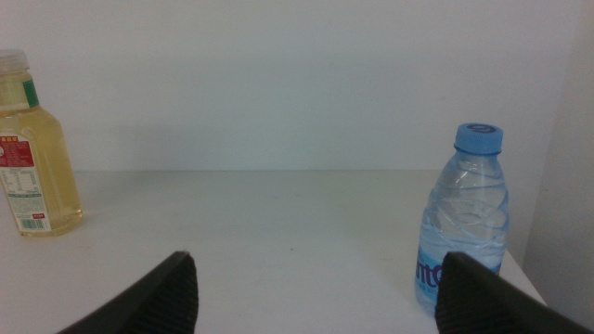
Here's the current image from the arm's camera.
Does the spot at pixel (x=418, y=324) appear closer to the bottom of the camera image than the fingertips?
yes
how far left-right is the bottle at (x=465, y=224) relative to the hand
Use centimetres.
12.0 centimetres right
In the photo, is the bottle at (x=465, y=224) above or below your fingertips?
above
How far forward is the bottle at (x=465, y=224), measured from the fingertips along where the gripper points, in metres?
0.182 metres
